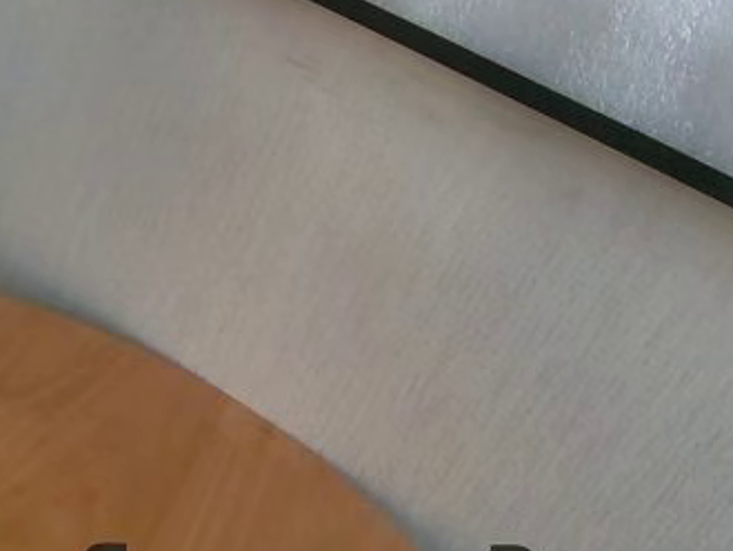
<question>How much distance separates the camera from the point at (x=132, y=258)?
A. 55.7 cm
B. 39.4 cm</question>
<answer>A. 55.7 cm</answer>
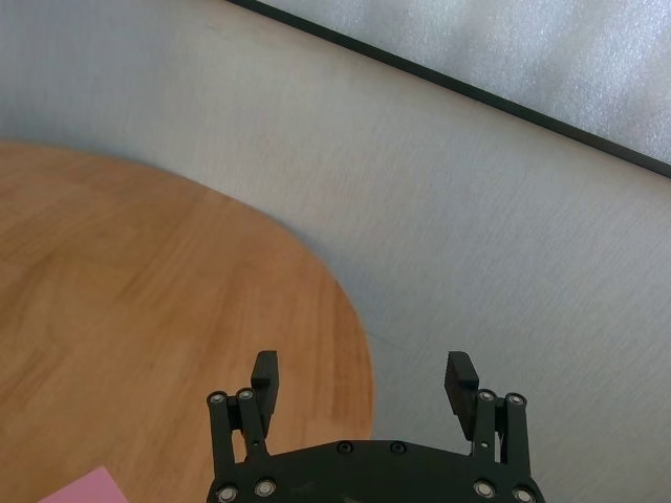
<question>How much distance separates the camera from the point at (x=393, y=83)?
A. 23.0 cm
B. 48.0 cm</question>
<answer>B. 48.0 cm</answer>
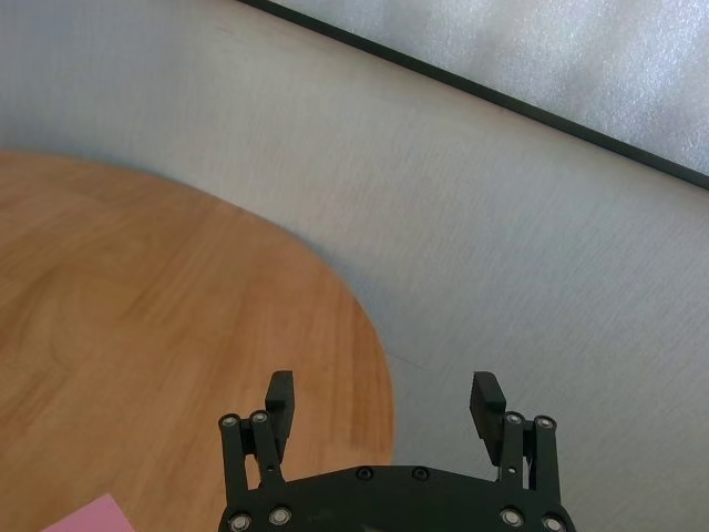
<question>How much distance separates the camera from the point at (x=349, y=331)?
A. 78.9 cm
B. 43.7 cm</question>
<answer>B. 43.7 cm</answer>
